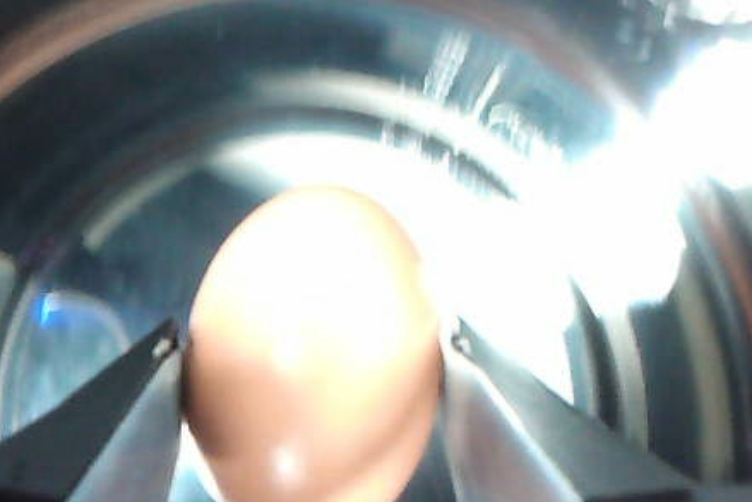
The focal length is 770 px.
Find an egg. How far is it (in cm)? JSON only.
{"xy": [312, 358], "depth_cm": 10.6}
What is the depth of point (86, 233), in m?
0.188
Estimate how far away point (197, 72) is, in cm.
18.1
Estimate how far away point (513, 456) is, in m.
0.094
